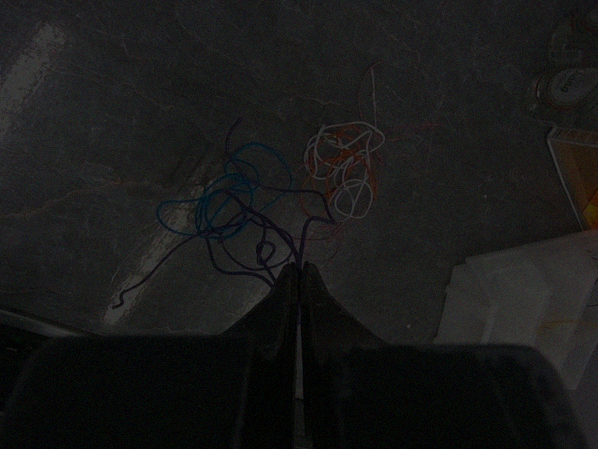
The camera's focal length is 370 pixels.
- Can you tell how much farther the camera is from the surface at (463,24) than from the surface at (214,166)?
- 6.7 cm
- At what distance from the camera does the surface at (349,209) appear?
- 38.4 cm
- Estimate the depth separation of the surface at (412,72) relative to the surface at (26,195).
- 11.2 cm
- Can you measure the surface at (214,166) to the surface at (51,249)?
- 13.4 cm
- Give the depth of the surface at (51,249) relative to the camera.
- 26.7 cm
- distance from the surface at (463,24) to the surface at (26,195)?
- 41.4 cm
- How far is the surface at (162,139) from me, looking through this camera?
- 27.5 cm
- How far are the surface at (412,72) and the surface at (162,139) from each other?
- 24.5 cm
